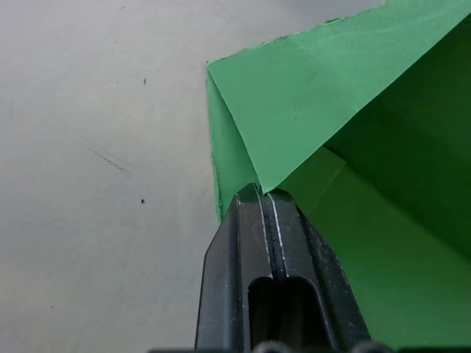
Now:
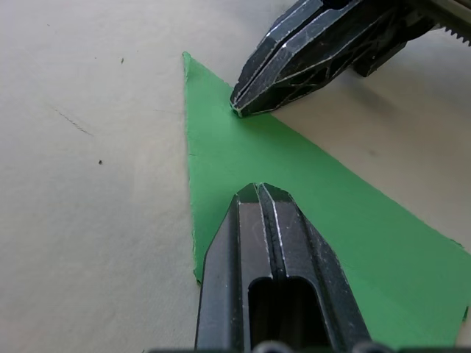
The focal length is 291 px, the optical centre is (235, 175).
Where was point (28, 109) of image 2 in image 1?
[61, 151]
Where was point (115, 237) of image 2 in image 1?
[171, 278]
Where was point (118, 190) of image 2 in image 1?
[164, 228]
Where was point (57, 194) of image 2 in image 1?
[107, 240]
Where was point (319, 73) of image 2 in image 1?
moved
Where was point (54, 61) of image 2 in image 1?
[76, 92]
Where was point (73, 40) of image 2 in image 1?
[91, 65]
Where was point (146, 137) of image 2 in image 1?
[182, 167]
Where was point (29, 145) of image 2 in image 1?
[71, 191]
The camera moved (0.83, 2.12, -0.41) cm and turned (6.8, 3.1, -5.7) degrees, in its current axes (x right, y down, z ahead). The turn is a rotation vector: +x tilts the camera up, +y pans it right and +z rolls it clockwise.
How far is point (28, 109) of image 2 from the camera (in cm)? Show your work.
Same point in image 1: (61, 151)
Lens distortion: small
Without the rotation = (61, 151) rotated by (-6.8, -3.1, 5.7) degrees = (42, 167)
Shift in y = 167 - 109 = 58 px
Pixels from centre = 167 - 175 = -8 px
Depth = (focal length * move down - pixels from centre * move ahead) / shift = (291 * 2.12 - (-8) * (-0.41)) / 58 = (616.92 - 3.28) / 58 = 613.64 / 58 = 10.6 cm
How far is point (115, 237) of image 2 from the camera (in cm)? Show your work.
Same point in image 1: (171, 278)
Lens distortion: small
Without the rotation = (171, 278) rotated by (-6.8, -3.1, 5.7) degrees = (138, 312)
Shift in y = 312 - 237 = 75 px
Pixels from centre = 312 - 175 = 137 px
Depth = (focal length * move down - pixels from centre * move ahead) / shift = (291 * 2.12 - 137 * (-0.41)) / 75 = (616.92 - (-56.17)) / 75 = 673.09 / 75 = 9.0 cm
